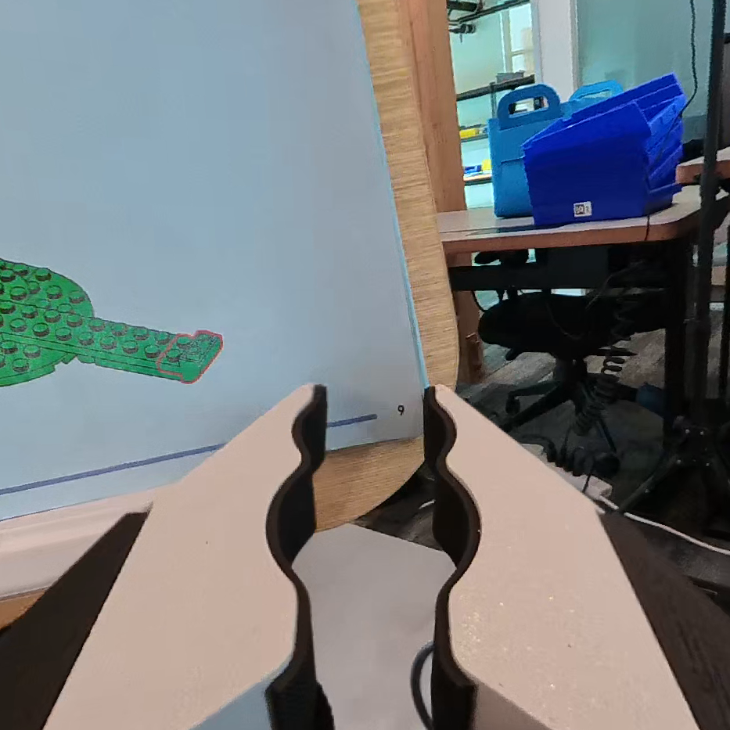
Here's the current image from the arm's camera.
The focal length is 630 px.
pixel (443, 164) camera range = 2.612 m
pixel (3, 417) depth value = 0.150 m
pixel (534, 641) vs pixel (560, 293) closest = Pixel (534, 641)
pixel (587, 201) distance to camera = 1.495 m
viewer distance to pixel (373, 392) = 0.160 m
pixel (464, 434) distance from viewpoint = 0.112 m
